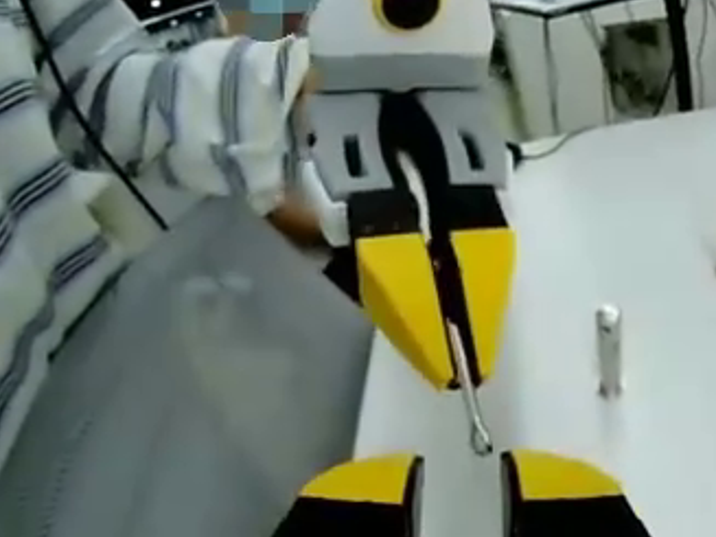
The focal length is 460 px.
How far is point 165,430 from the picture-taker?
23.9 centimetres

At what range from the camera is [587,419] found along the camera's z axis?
0.756 ft

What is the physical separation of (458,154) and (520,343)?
0.18 meters

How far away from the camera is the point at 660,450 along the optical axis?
7.62 inches

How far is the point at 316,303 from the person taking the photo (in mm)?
349

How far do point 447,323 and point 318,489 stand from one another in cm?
6.0

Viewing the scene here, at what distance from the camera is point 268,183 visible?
31.5cm

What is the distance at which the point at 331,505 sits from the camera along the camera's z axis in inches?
3.13

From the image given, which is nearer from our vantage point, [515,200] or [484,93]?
[484,93]

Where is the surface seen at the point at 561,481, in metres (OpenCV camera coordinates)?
(0.041, 0.046, 0.084)

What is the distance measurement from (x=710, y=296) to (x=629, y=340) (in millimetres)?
72

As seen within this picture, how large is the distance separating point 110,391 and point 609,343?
273mm

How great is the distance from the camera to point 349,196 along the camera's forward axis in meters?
0.15

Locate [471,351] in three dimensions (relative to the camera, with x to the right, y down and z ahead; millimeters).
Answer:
(30, 23, 121)

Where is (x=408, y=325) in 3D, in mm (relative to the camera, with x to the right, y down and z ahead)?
(13, 15, 123)

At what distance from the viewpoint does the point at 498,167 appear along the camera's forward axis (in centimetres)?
16.1

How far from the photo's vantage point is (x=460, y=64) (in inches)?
6.91

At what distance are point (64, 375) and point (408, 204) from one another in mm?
214

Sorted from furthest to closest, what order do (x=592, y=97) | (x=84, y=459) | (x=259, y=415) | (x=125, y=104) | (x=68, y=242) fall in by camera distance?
(x=592, y=97), (x=125, y=104), (x=259, y=415), (x=68, y=242), (x=84, y=459)

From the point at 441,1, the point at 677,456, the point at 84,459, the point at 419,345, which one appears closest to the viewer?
the point at 419,345

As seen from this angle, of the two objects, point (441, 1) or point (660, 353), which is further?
point (660, 353)

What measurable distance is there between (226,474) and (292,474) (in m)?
0.04

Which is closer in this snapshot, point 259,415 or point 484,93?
point 484,93
